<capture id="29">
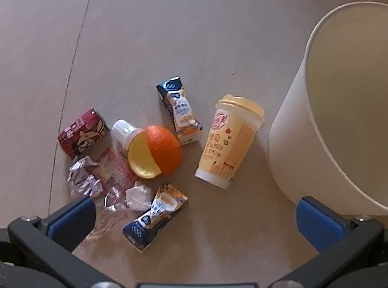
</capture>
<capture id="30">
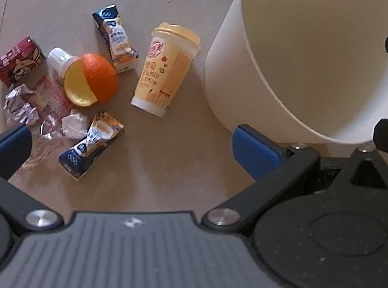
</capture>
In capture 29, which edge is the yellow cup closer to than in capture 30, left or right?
right
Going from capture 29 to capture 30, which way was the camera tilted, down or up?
down
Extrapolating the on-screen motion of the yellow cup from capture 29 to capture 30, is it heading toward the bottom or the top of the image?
the top
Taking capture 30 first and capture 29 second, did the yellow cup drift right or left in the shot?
right
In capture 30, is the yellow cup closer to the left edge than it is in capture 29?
yes
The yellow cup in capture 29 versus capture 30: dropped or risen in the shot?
dropped
